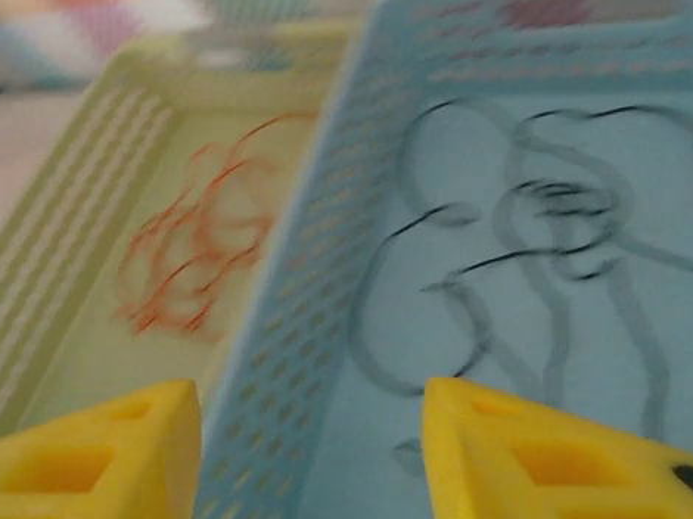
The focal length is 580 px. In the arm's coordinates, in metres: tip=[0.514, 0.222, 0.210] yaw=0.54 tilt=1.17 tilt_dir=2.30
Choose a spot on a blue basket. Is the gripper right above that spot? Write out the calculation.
Blue basket: at (308, 443)
Going straight down, the gripper lands: below the image
Gap right in the image ≈ -0.083 m
Gap up in the image ≈ 0.047 m
Image right, in the arm's axes = (cos(yaw), sin(yaw)) = (cos(0.54), sin(0.54)) = (0.858, 0.514)
Image up, in the arm's axes = (-sin(yaw), cos(yaw)) = (-0.514, 0.858)
Move = gap right × image right + gap up × image up = -0.083 × (0.858, 0.514) + 0.047 × (-0.514, 0.858) = (-0.095, -0.002) m
Goal = tip + move = (0.514, 0.222) + (-0.095, -0.002) = (0.419, 0.220) m
Length of the move = √((-0.095)² + (-0.002)²) = 0.095 m
Lined up (within 0.02 m)? 0.095 ≥ 0.02, so no
